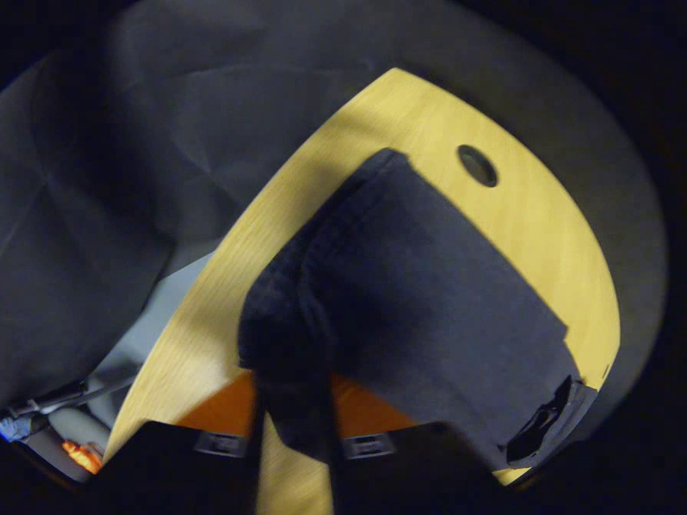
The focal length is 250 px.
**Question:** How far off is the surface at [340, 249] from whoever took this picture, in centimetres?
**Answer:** Maybe 13.6 centimetres.

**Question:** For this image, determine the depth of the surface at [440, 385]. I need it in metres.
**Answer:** Approximately 0.131 metres.

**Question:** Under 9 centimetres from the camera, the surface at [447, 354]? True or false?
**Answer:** False

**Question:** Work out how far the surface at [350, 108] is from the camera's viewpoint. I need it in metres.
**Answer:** 0.169 metres, roughly.

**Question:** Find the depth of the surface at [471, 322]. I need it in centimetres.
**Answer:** Looks like 14.5 centimetres.

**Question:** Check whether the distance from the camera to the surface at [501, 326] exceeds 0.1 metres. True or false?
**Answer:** True

